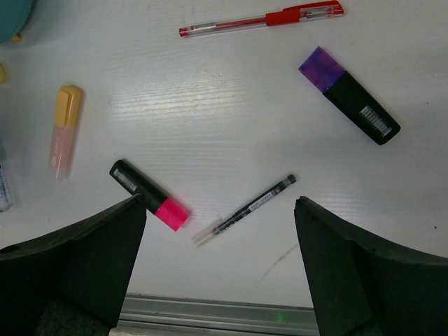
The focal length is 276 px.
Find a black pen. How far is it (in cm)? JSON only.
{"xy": [245, 210], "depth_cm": 30.0}
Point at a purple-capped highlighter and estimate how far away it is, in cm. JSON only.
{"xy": [350, 105], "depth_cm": 24.4}
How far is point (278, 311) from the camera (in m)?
0.333
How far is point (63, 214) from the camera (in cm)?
36.5
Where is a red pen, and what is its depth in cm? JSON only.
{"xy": [262, 19], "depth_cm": 24.7}
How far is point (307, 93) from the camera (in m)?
0.261
